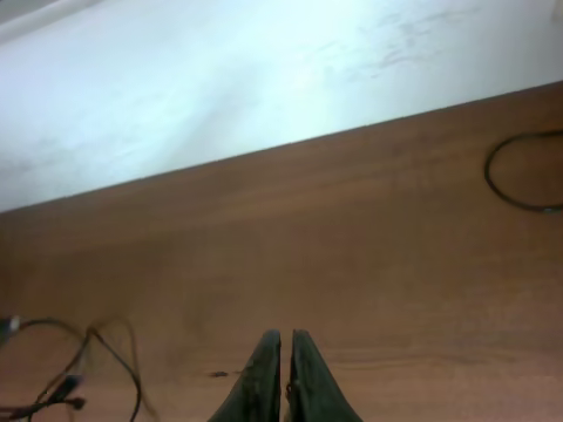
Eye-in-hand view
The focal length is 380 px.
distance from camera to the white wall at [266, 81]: 24.5 inches
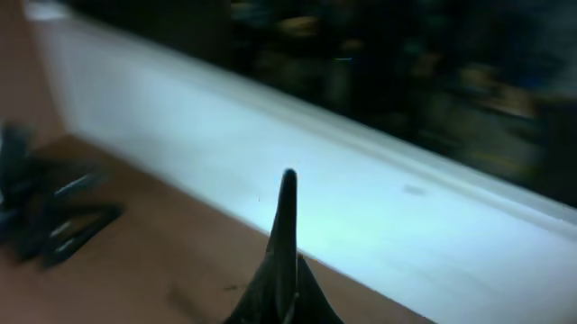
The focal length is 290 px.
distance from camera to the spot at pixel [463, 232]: 22.6 inches
